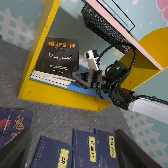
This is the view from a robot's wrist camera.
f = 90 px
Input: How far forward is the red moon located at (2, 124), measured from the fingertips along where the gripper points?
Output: Approximately 15.3 cm
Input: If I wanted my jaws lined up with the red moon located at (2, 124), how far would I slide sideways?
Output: 22.4 cm to the left
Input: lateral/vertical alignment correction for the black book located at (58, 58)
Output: 4.5 cm to the left; 0.6 cm up
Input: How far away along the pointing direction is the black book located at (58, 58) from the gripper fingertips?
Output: Approximately 27.4 cm
